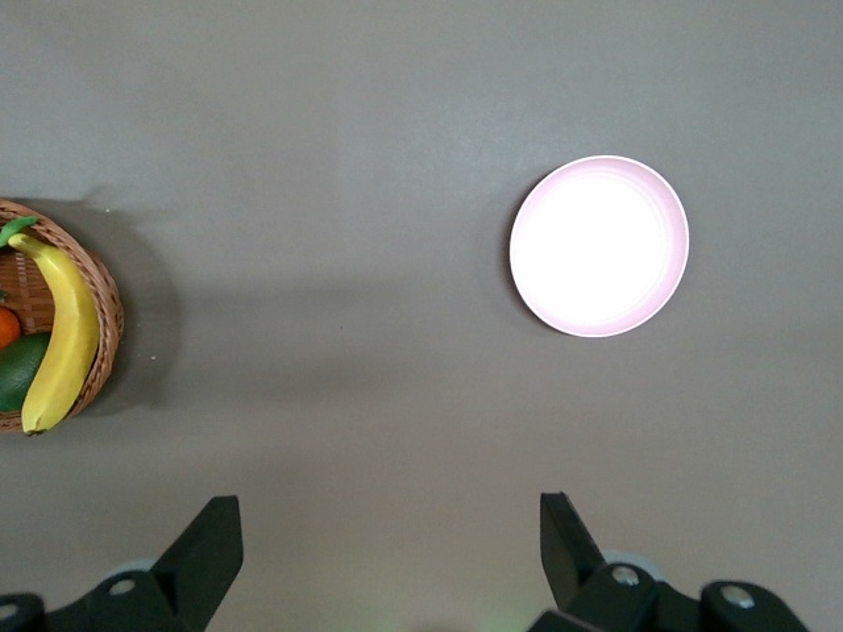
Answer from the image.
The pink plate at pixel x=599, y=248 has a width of 20.2 centimetres.
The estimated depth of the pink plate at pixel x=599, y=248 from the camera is 57.4 centimetres.
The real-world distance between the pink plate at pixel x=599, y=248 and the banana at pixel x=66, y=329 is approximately 57.2 centimetres.
